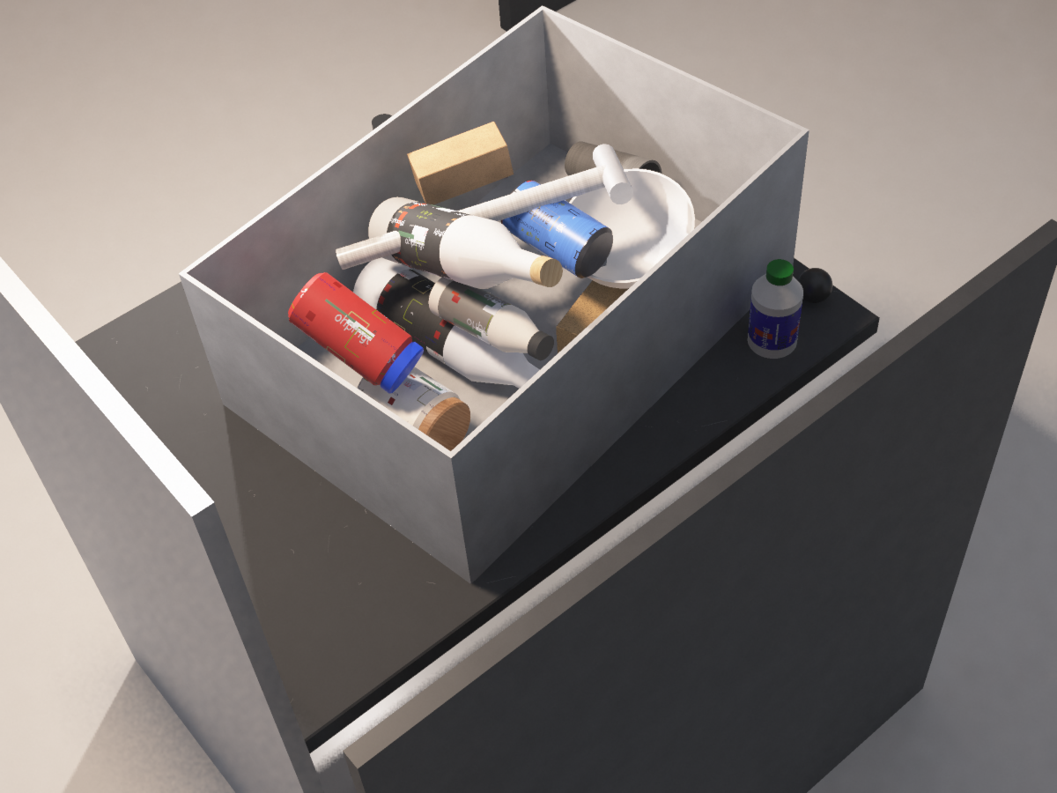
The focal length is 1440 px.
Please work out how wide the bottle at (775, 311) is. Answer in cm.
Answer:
About 6 cm
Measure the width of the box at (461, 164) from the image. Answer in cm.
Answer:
About 6 cm
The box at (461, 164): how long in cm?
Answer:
About 11 cm
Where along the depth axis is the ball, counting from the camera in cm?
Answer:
About 173 cm
